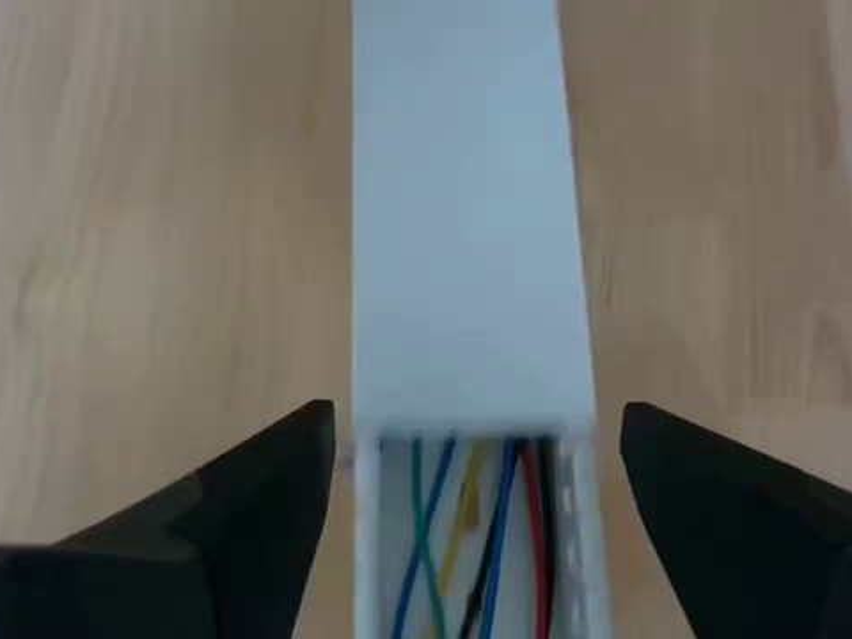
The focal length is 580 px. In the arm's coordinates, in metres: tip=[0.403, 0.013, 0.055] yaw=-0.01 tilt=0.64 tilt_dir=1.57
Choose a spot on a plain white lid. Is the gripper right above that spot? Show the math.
Plain white lid: at (471, 212)
Where the gripper would land: (485, 427)
Offset right in the image ≈ -0.001 m
Offset up in the image ≈ 0.045 m
Image right, in the arm's axes = (cos(yaw), sin(yaw)) = (cos(-0.01), sin(-0.01)) = (1.000, -0.010)
Image up, in the arm's axes = (-sin(yaw), cos(yaw)) = (0.010, 1.000)
Move = offset right × image right + offset up × image up = -0.001 × (1.000, -0.010) + 0.045 × (0.010, 1.000) = (-0.001, 0.045) m
Target = tip + move = (0.403, 0.013) + (-0.001, 0.045) = (0.402, 0.058) m
Length of the move = √((-0.001)² + 0.045²) = 0.045 m
Lined up (within 0.02 m)? 0.045 ≥ 0.02, so no
